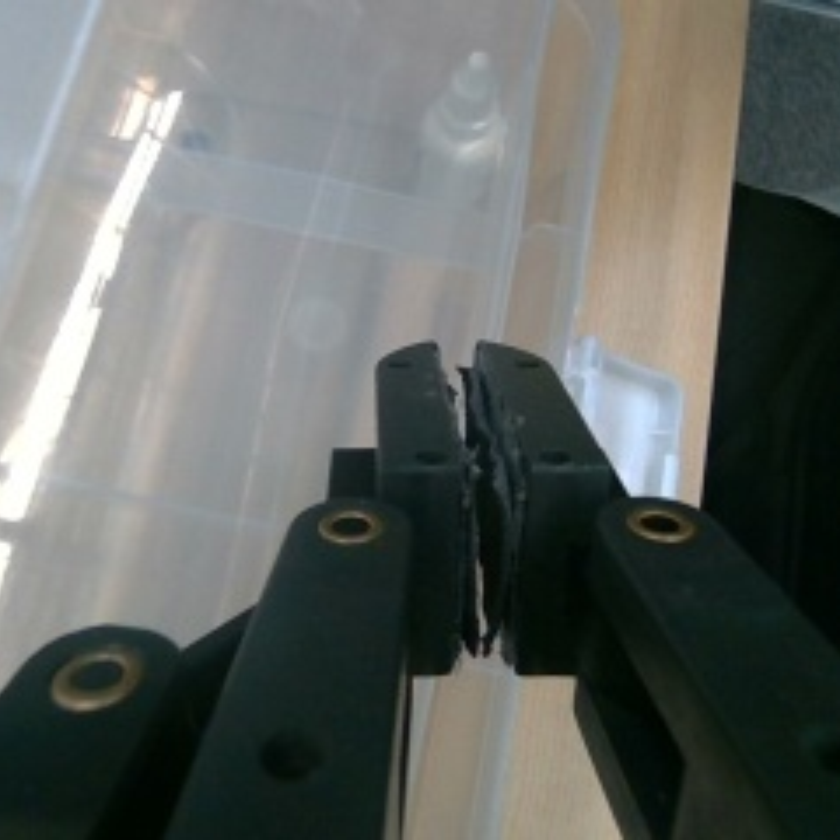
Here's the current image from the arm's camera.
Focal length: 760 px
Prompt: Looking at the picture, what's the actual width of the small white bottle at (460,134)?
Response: It's about 1.4 inches across.

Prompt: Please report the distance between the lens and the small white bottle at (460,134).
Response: That's 13.3 inches.

